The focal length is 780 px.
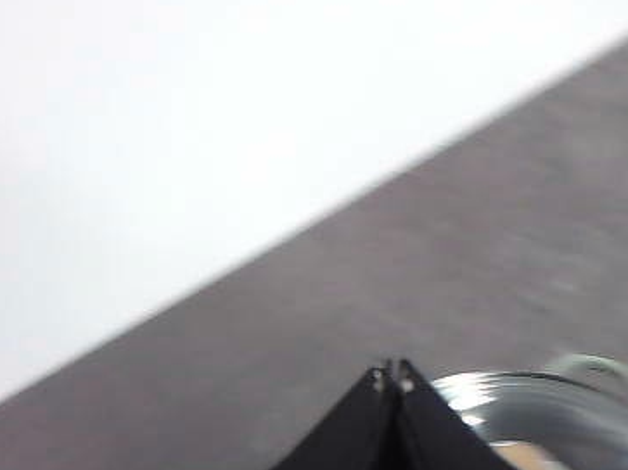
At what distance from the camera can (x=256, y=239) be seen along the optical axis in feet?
2.96

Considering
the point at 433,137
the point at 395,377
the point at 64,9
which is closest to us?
the point at 395,377

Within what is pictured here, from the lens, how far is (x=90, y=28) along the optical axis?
685 millimetres

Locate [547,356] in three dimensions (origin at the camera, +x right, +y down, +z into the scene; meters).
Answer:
(0.212, 0.111, 0.700)

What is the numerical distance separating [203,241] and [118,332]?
13.0cm

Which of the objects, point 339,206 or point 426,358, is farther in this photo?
point 339,206

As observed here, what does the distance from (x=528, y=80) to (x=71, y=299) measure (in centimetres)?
62.8

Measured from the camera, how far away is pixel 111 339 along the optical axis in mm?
854

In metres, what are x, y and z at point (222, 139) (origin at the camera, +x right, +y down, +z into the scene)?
(-0.093, -0.098, 0.812)

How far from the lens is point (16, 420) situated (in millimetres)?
797

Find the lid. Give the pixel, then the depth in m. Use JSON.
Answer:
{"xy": [585, 462], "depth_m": 0.510}

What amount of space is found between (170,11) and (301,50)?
15.1 cm

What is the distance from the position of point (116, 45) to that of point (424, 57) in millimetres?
364

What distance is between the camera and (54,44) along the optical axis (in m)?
0.68

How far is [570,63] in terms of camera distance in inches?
41.57

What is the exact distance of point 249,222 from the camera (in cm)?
88.5

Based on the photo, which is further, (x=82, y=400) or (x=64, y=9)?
(x=82, y=400)

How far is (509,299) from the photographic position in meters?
0.76
